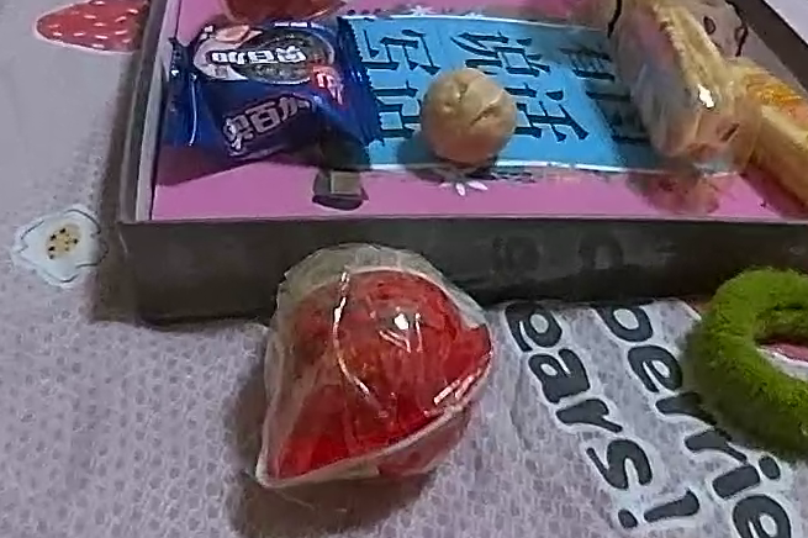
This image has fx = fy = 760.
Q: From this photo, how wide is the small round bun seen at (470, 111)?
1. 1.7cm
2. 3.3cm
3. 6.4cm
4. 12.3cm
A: 2
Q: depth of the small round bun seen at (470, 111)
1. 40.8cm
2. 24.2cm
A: 2
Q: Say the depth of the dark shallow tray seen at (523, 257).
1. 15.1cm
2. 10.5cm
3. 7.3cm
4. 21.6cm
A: 4
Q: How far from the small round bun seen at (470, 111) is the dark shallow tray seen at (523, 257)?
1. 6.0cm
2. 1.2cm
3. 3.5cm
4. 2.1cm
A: 1
